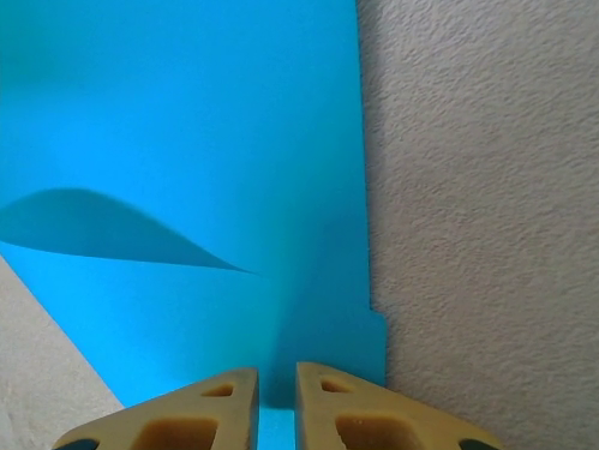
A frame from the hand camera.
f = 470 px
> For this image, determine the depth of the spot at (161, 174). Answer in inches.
3.8
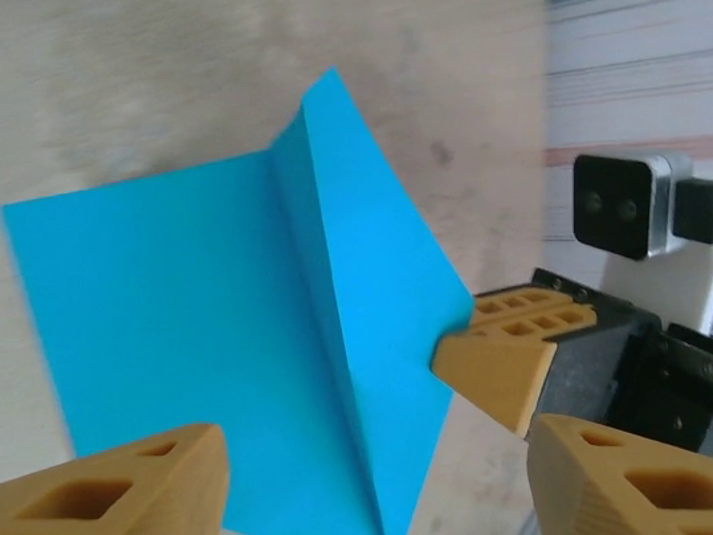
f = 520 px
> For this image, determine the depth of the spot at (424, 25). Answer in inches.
15.0
